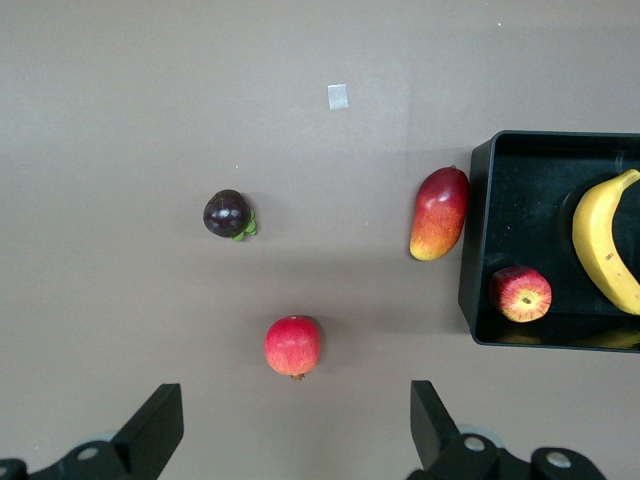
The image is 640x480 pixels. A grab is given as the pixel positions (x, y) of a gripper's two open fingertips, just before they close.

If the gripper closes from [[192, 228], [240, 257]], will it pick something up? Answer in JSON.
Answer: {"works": false, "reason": "misses"}

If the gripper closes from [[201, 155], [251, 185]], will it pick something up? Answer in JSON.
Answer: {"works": false, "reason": "misses"}

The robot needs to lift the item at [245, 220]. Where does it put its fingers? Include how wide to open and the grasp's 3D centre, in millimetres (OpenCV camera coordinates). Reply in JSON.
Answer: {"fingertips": [[219, 182], [246, 243]], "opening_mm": 86, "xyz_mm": [-119, -41, 512]}

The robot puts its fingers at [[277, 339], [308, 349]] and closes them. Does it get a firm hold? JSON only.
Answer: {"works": false, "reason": "too_narrow"}

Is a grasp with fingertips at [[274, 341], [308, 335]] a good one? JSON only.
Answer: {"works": false, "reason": "too_narrow"}

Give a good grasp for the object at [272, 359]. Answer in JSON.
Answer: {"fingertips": [[261, 333], [324, 354]]}

